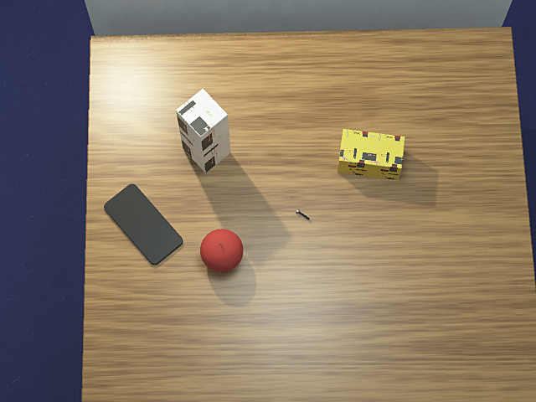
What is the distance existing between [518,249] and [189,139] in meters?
0.666

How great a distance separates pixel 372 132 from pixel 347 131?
1.90 inches

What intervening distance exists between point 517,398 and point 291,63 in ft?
2.605

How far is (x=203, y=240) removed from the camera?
2316 mm

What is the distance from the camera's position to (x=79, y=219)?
3180 mm

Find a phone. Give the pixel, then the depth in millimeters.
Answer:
(143, 224), 2378 millimeters

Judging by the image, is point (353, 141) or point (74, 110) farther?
point (74, 110)

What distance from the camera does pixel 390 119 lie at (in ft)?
8.054

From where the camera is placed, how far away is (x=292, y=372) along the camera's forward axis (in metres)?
2.296

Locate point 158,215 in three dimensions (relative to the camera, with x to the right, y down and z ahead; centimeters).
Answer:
(-21.1, 2.8, 238.3)

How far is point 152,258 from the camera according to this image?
92.76 inches

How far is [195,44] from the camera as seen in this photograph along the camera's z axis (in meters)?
2.506

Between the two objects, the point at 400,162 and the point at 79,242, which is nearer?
the point at 400,162

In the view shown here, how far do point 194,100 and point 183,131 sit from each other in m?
0.084

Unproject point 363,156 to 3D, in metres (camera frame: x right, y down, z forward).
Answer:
(0.182, -0.086, 2.357)

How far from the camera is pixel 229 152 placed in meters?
2.424

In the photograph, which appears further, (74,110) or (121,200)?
(74,110)

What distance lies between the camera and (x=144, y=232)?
2.372 metres
